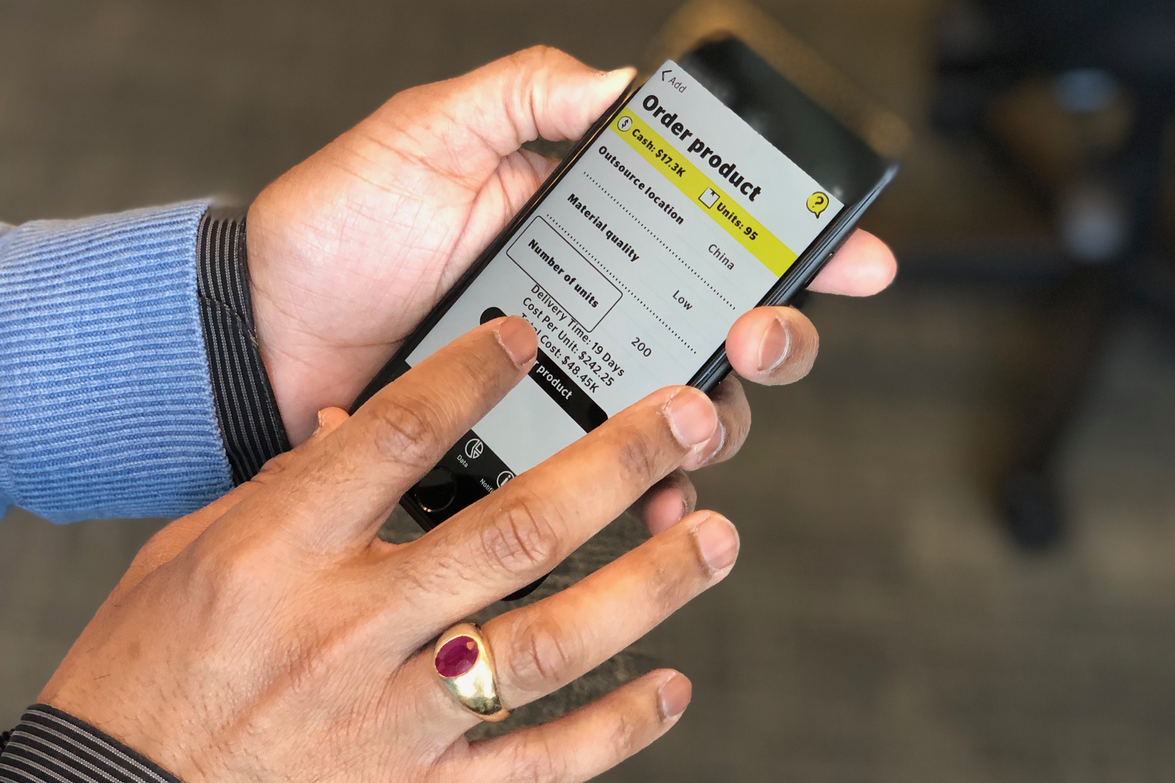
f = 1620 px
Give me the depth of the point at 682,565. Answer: 356 millimeters
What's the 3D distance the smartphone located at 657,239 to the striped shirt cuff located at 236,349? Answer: 120 millimeters
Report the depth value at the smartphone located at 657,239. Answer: 431 millimeters
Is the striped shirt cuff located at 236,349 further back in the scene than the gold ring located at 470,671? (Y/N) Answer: Y
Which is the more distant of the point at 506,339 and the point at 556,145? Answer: The point at 556,145
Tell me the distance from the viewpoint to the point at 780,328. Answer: 405 millimeters
